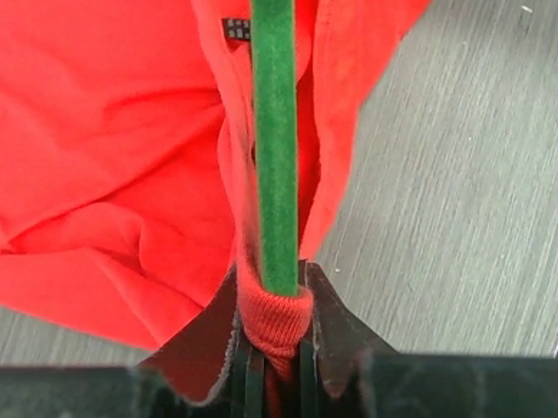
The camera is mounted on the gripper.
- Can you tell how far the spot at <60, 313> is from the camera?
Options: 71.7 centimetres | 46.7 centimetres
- 46.7 centimetres
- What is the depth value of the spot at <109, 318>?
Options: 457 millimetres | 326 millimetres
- 457 millimetres
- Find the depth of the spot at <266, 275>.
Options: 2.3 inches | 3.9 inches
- 3.9 inches
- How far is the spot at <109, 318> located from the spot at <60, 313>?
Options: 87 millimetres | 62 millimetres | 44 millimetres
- 44 millimetres
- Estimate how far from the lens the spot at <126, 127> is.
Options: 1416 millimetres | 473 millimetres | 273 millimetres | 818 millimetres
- 473 millimetres
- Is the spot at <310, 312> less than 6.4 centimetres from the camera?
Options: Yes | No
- No
